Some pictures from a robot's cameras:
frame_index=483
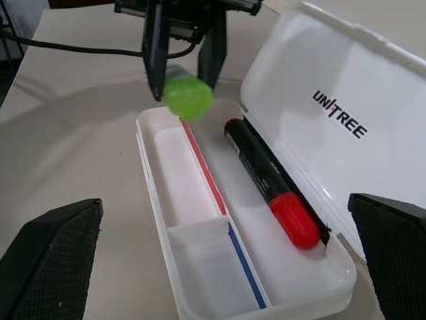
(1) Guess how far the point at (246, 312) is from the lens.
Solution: 0.175 m.
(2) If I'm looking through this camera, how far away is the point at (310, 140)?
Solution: 0.237 m.
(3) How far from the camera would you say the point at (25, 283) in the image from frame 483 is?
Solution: 0.058 m.
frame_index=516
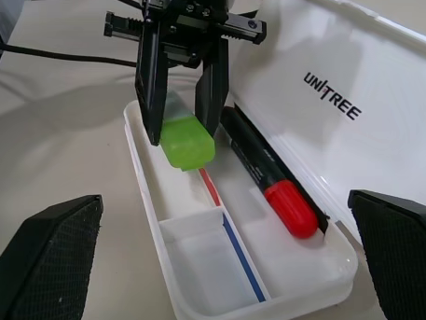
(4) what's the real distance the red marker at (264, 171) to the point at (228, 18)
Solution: 0.095 m.
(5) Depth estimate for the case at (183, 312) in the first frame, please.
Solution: 0.162 m.
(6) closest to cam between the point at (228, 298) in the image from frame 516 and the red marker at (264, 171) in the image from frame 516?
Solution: The point at (228, 298) in the image from frame 516.
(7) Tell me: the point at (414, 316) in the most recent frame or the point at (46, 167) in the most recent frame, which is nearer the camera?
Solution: The point at (414, 316) in the most recent frame.
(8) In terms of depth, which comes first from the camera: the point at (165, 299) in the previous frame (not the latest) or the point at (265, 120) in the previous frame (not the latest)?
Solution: The point at (165, 299) in the previous frame (not the latest).
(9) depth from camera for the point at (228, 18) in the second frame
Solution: 0.227 m.
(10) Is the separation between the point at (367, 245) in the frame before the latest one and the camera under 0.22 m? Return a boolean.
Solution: True
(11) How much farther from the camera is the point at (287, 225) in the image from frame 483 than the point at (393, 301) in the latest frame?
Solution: 0.127 m.
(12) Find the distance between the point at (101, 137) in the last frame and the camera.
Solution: 0.285 m.
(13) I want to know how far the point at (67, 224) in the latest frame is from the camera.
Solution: 0.076 m.
